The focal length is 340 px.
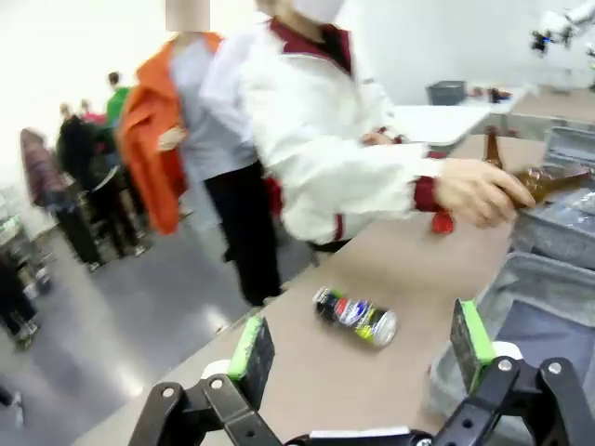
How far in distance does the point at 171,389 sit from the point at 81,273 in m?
3.472

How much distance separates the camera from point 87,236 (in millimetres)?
2759

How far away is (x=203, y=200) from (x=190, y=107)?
1.236 ft

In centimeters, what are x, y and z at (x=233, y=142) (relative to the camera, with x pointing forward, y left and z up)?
(117.7, 23.1, 30.9)

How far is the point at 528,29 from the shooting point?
2.305 meters

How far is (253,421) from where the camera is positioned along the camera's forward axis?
79 millimetres

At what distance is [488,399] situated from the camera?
7.1cm

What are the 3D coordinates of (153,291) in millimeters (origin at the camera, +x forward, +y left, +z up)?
(2285, 1052, -462)

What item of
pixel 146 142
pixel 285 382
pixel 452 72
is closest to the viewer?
pixel 285 382

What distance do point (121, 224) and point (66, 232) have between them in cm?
55.4

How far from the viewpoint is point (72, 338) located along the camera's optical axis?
1.967 meters

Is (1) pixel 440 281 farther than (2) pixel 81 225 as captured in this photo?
No

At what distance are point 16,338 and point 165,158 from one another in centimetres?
240.5

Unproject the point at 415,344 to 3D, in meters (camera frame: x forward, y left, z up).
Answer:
(0.452, -0.171, -0.169)

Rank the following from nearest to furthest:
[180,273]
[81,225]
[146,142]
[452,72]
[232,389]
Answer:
[232,389] < [146,142] < [180,273] < [81,225] < [452,72]

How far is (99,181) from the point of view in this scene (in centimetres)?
248.4

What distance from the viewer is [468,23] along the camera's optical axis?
2.742 m

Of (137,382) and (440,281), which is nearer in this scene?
(440,281)

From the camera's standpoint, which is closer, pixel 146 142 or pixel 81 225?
pixel 146 142

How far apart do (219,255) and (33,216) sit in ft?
10.863

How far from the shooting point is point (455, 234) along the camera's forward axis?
0.653 metres

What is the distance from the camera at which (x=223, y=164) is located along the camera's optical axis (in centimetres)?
119.7

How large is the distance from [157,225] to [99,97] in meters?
3.692
